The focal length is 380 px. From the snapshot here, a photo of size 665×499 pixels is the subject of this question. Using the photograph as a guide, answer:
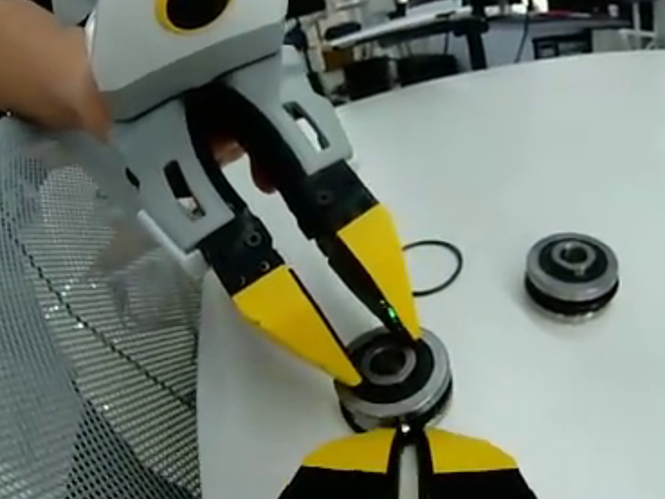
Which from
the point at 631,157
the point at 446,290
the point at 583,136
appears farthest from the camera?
the point at 583,136

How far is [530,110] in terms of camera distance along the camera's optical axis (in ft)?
1.171

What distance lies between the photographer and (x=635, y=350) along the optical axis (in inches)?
4.34

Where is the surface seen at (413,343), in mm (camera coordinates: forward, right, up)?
(129, 28, -33)

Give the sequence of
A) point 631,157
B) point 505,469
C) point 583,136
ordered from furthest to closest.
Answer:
point 583,136, point 631,157, point 505,469

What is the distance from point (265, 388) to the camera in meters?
0.159

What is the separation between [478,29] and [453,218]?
0.641 metres

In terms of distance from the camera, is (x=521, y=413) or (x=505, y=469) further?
(x=521, y=413)

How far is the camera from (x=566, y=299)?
0.128 meters

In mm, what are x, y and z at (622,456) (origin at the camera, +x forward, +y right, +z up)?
(82, 89, -69)

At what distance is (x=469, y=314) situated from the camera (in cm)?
15.9

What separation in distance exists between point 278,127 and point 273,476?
12.9cm

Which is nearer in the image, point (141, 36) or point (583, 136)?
point (141, 36)

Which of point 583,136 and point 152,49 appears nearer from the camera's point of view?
point 152,49

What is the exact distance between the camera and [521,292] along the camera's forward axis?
0.158 m

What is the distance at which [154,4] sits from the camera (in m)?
0.090

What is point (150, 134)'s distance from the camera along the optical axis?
12.6 centimetres

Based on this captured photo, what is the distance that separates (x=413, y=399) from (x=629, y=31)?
8.246ft

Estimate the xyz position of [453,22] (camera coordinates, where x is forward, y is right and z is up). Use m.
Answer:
(0.590, 0.205, 0.424)

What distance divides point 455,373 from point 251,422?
0.086 meters

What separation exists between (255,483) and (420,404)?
0.231 ft

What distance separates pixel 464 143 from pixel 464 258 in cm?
17.1

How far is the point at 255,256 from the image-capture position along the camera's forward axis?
123mm
